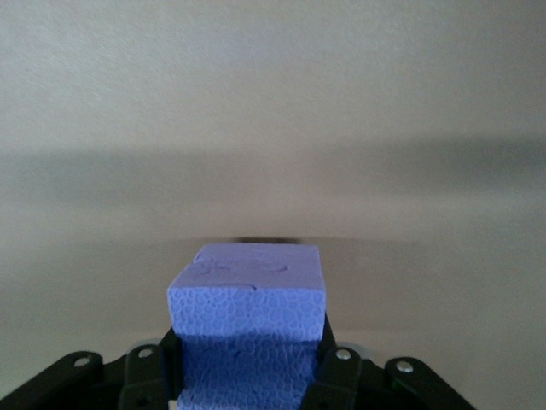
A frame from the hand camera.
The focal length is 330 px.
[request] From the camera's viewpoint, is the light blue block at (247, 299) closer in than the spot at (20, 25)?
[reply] Yes.
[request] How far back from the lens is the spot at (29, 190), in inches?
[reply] About 7.4 inches.
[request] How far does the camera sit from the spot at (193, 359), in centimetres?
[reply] About 12.3 centimetres.
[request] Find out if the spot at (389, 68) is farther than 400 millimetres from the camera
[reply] No.
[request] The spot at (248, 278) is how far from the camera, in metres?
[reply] About 0.124 metres.
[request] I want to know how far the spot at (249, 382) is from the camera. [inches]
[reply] About 4.8 inches.
